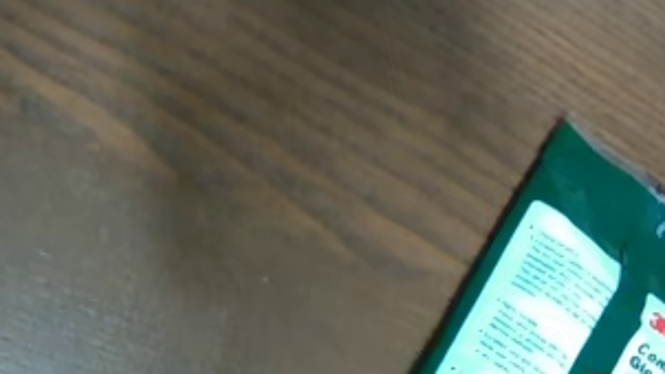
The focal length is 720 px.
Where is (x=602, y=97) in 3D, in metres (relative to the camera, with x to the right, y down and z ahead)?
(0.127, -0.042, 0.330)

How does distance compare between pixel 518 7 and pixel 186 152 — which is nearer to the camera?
pixel 186 152

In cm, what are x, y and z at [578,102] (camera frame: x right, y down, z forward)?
(11.4, -3.9, 32.6)

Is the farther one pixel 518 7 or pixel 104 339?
pixel 518 7

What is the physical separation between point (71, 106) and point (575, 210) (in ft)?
0.68

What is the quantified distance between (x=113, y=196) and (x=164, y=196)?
0.058 feet

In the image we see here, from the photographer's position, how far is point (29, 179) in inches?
10.20

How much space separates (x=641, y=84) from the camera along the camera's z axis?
13.29 inches

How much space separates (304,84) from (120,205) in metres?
0.09

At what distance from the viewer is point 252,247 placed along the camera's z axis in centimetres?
27.7

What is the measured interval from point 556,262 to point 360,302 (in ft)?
0.28

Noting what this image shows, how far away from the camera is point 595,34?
1.095ft

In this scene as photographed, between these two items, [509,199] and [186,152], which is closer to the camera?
[186,152]

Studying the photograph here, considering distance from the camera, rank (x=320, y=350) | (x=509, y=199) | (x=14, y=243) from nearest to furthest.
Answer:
(x=14, y=243), (x=320, y=350), (x=509, y=199)

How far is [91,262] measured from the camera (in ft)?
0.86

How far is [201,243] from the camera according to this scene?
0.27 meters

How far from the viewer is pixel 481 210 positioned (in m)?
0.30

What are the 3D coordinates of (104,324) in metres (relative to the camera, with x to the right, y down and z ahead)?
(-0.081, 0.049, 0.259)

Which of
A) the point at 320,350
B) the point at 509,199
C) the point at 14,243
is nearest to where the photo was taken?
the point at 14,243

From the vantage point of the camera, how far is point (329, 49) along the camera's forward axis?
29.6cm

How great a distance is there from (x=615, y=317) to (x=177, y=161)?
194 millimetres

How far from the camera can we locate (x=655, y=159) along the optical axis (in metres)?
0.33

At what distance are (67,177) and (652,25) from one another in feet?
0.90
